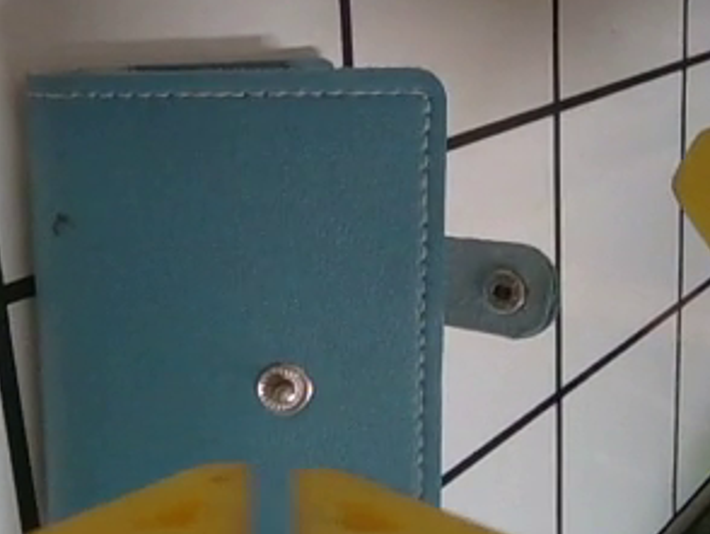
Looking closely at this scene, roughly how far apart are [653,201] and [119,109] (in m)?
0.27

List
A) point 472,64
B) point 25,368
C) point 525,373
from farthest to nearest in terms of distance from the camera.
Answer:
1. point 525,373
2. point 472,64
3. point 25,368

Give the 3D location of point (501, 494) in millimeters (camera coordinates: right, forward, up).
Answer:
(46, 324, -72)

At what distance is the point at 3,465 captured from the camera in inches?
6.93

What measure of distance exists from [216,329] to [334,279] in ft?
0.07

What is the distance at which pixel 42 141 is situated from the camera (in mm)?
155

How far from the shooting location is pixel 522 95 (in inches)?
11.55

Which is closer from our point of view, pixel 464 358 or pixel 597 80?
pixel 464 358

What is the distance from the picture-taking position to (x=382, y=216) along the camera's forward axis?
0.16 metres

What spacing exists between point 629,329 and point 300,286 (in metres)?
0.25

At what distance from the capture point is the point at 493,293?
0.18 m

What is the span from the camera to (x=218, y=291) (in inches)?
6.32

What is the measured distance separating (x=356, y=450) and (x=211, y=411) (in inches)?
1.01

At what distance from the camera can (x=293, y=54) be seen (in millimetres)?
215

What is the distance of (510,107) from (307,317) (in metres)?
0.15

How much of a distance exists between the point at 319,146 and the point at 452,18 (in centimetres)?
12.0

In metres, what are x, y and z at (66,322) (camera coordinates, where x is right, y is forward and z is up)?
(-0.049, 0.161, -0.010)

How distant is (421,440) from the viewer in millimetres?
169

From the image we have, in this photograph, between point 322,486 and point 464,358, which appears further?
point 464,358

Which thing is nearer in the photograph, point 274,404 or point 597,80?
point 274,404

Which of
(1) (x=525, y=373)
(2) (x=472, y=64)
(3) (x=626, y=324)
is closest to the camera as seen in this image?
(2) (x=472, y=64)

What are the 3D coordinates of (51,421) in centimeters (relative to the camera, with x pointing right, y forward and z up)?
(-5.3, 16.6, -2.7)

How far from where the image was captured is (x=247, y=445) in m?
0.17
